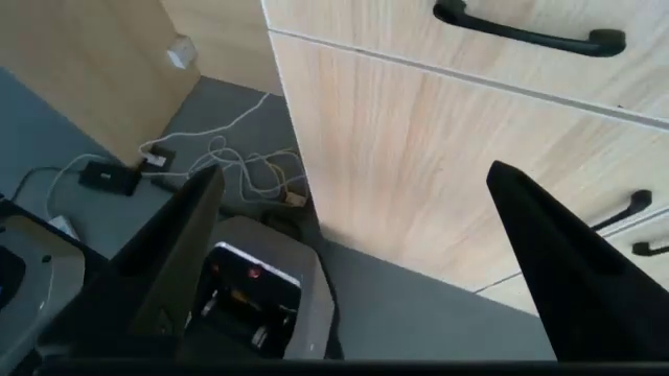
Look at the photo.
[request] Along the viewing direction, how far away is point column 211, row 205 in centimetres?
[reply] The range from the camera to point column 211, row 205 is 10.7cm.
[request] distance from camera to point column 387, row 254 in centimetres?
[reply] Point column 387, row 254 is at a depth of 96.6cm.
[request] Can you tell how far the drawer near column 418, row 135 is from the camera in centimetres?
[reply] The z-distance from the camera to the drawer near column 418, row 135 is 41.2cm.
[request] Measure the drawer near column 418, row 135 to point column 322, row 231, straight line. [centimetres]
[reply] The distance from the drawer near column 418, row 135 to point column 322, row 231 is 60.5cm.
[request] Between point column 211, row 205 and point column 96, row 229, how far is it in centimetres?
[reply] Straight-line distance, point column 96, row 229 to point column 211, row 205: 126.4cm.
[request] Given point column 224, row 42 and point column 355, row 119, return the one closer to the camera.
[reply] From the camera's viewpoint, the closer of point column 224, row 42 and point column 355, row 119 is point column 355, row 119.
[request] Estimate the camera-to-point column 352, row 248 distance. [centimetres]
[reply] From where the picture was taken, point column 352, row 248 is about 104.5cm away.
